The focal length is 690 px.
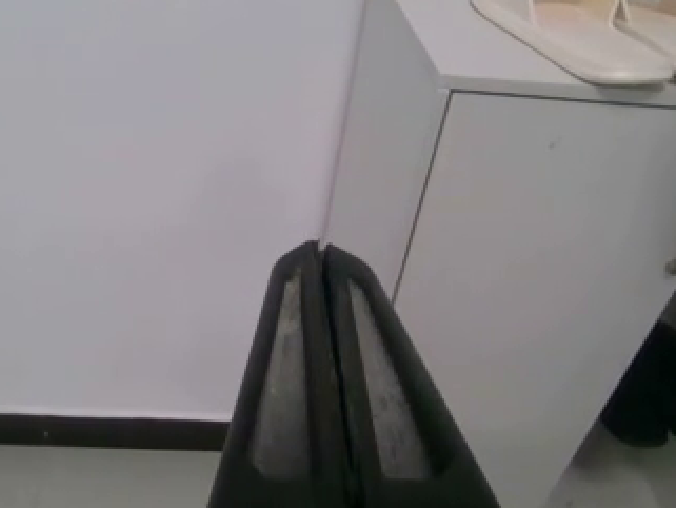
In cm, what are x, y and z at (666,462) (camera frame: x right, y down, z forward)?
(48.9, 31.4, 105.3)

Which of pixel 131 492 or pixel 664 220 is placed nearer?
pixel 664 220

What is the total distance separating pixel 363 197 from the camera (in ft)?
2.393

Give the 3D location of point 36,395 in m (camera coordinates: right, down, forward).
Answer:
(-0.489, 0.227, 1.037)

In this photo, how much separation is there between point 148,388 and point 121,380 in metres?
0.047

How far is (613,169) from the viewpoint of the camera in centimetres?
58.4

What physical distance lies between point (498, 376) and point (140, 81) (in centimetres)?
51.9

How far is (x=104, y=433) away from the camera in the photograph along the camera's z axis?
1088 mm

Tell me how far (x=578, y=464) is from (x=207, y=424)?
2.007ft

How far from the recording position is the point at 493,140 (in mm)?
544

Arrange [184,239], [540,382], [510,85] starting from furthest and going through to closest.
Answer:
[184,239] → [540,382] → [510,85]

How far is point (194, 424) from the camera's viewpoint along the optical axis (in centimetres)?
111.3

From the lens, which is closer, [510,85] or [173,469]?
[510,85]

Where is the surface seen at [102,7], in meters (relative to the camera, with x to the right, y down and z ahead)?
(-0.261, -0.270, 0.733)

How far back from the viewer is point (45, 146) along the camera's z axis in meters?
0.805

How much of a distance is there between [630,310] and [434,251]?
0.229m

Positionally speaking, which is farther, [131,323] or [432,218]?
[131,323]

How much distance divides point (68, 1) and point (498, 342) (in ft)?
1.898

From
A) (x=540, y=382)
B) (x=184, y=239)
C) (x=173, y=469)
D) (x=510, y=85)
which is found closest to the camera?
(x=510, y=85)

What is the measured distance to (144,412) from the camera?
3.592 ft

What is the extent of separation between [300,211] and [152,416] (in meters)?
0.457

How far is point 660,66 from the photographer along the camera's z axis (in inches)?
21.18

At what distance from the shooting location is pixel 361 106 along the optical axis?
76.2 cm
